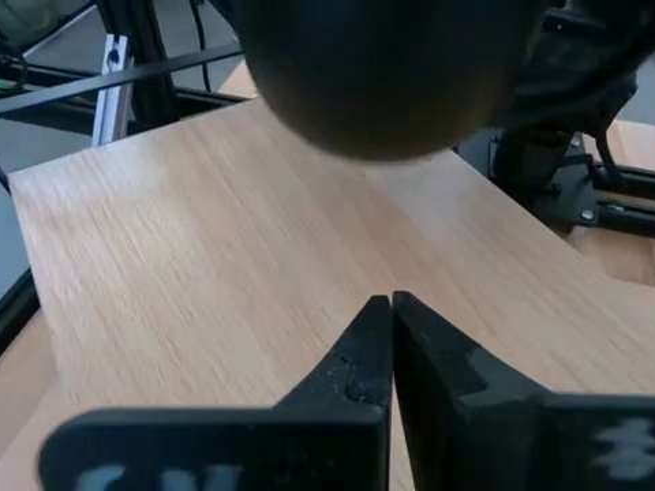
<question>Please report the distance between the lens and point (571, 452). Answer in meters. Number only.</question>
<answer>0.036</answer>
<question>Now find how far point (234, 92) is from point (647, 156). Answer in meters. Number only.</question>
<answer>0.463</answer>
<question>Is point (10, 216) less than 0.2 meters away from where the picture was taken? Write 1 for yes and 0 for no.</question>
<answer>0</answer>
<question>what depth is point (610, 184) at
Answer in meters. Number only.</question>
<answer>0.397</answer>
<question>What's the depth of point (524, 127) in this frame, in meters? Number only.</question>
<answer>0.362</answer>
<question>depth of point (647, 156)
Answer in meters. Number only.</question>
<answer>0.455</answer>
